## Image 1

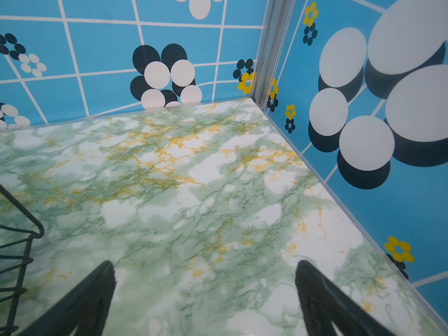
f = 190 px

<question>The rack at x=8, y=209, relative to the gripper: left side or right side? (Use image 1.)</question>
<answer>left</answer>
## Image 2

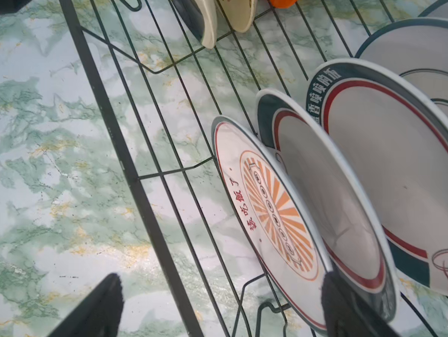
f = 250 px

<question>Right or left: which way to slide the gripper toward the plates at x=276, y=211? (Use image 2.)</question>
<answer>right</answer>
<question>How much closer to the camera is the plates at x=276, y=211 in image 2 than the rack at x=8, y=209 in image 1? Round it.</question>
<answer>7 centimeters</answer>
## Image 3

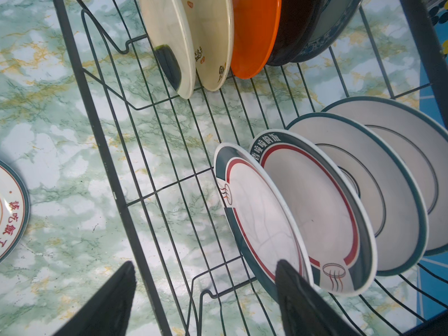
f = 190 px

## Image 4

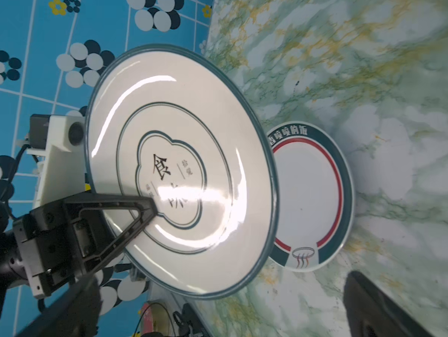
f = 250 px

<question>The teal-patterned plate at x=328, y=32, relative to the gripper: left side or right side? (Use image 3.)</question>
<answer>right</answer>
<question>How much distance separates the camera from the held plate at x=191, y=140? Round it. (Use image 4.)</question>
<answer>about 18 centimeters</answer>
